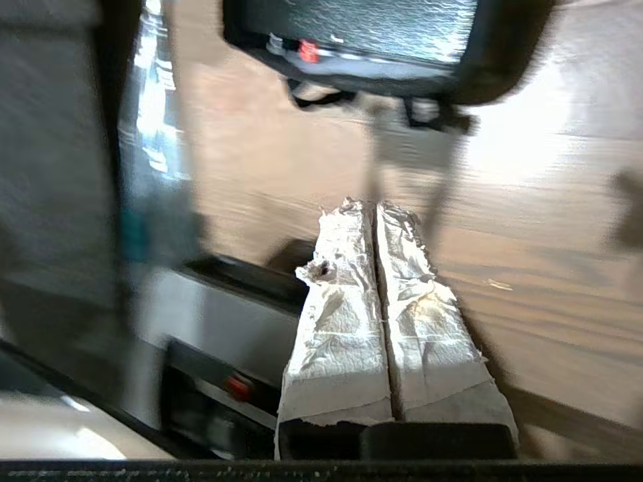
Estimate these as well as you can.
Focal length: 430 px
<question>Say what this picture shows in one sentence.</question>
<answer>It shows a close, blurry view of a gripper with white-wrapped fingers above a wood-look surface, with a dark item ahead and assorted objects to the left.</answer>
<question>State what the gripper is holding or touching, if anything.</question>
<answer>The gripper doesn't appear to be holding anything; its two fingers are closed together.</answer>
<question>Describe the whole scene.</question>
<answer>Two gripper fingers wrapped in worn, wrinkled white material point forward over a wood-look surface. A dark item with a small red tag and black loops sits at the top, and shiny clear material, a grey surface and blurry black and white objects are on the left. Bright light reflects off the surface on the right.</answer>
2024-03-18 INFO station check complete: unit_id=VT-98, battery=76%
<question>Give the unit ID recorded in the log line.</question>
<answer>VT-98</answer>
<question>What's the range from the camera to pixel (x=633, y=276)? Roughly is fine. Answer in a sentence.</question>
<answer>The depth of pixel (x=633, y=276) is 48 cm.</answer>
